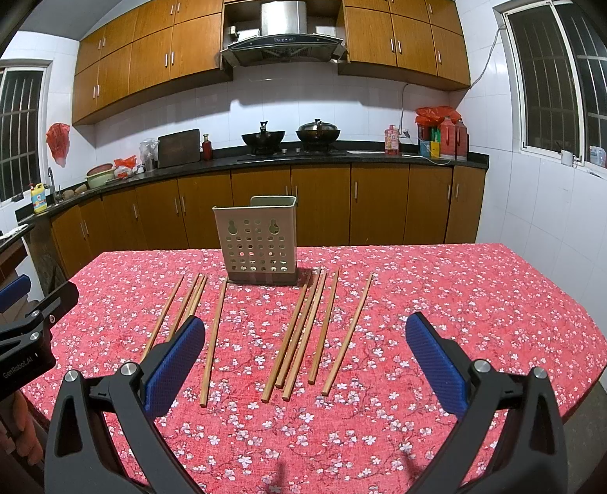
**How far is the spot at pixel [299, 46] to the spot at pixel [427, 418]? In m, please. Round it. Tell me briefly.**
Around 1.9 meters.

**Please estimate how far the spot at pixel [122, 248] lies from the spot at pixel [324, 62]. In m, please. Round it. Tell me briefly.**
That's roughly 2.2 meters.

**Identify the one closer to the camera: the spot at pixel [122, 248] or the spot at pixel [427, 418]. Tell me briefly.**
Looks like the spot at pixel [427, 418].

